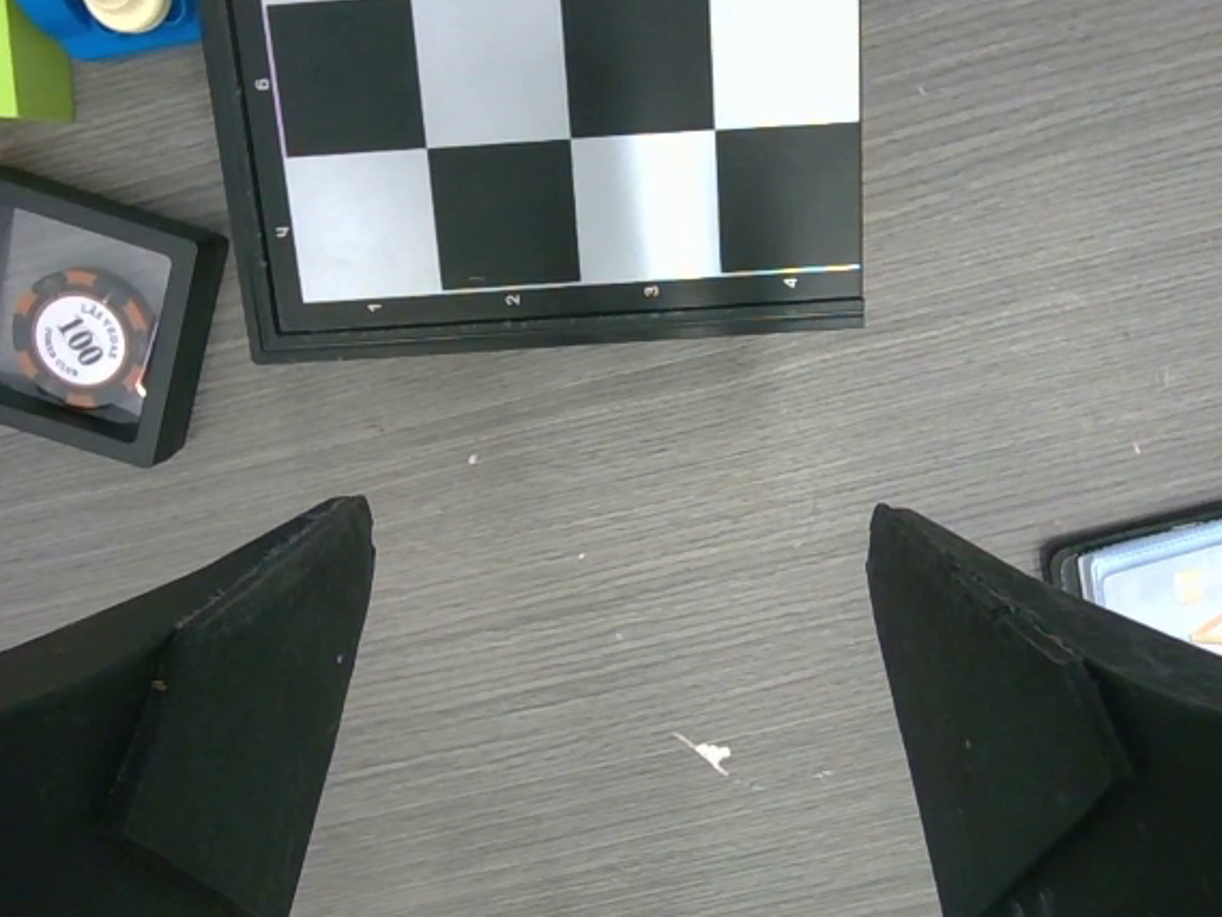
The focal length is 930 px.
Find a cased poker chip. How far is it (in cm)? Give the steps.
Pixel: (80, 314)
Opposite edges: (83, 269), (83, 409)
Apparent size = 409 - 269 = 140 px
Actual size ≈ 4.1 cm
Depth = focal length * actual size / apparent size = 930 * 4.1 / 140 = 27.2 cm
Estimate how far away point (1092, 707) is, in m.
0.08
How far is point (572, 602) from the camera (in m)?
0.30
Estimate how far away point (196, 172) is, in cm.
26.9
